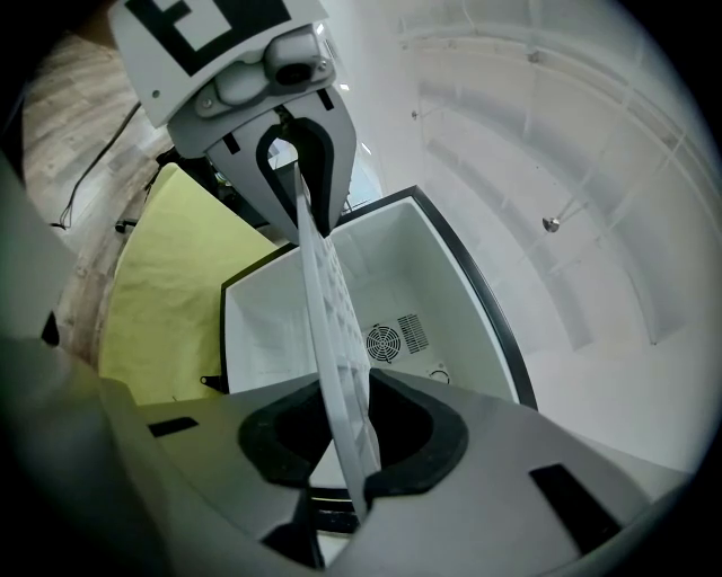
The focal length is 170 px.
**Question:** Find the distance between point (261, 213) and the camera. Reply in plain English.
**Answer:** Relative to the camera, point (261, 213) sits at a depth of 0.104 m.

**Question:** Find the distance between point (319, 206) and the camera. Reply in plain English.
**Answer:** Relative to the camera, point (319, 206) sits at a depth of 0.124 m.

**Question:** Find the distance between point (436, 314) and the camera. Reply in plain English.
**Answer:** Relative to the camera, point (436, 314) sits at a depth of 0.367 m.

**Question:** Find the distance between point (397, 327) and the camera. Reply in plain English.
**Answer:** Relative to the camera, point (397, 327) sits at a depth of 0.395 m.

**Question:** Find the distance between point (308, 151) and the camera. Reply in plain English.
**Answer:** Relative to the camera, point (308, 151) sits at a depth of 0.110 m.

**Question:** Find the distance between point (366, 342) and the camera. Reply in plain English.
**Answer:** Relative to the camera, point (366, 342) sits at a depth of 0.398 m.

